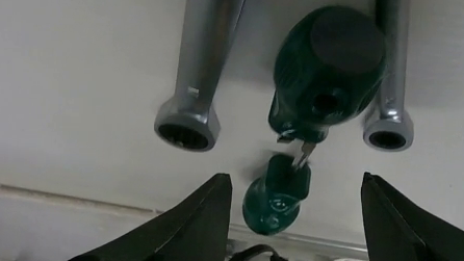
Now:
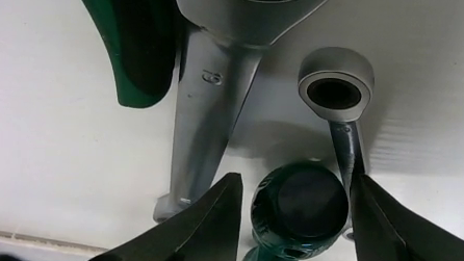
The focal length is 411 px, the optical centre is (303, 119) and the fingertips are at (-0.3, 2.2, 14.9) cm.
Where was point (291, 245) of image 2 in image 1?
[325, 89]
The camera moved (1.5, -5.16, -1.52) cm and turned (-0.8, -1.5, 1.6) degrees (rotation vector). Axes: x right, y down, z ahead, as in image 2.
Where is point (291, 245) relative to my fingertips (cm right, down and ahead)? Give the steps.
Match in image 1: (325, 89)
Lens distortion: small
Corrected for the turn = (325, 89) rotated by (0.8, 1.5, -1.6) degrees = (335, 82)
Shift in y = 82 - 245 = -163 px
Pixels from centre = 82 - 119 = -37 px
Depth = (focal length × move down - pixels from centre × move ahead) / shift = (411 × (-5.16) - (-37) × (-1.52)) / (-163) = (-2120.76 - 56.24) / (-163) = -2177 / (-163) = 13.4 cm
Right of the camera = (x - centre x) × depth / focal length = (291 - 303) × 13.4 / 411 = -0.4 cm
Down from the camera = (y - centre y) × depth / focal length = (245 - 119) × 13.4 / 411 = 4.1 cm
Offset = (right, down, depth) - fingertips = (-0.4, 4.1, 13.4) - (-0.3, 2.2, 14.9) = (-0.1, 1.9, -1.5) cm
If I closed now, would that point be between the fingertips? yes
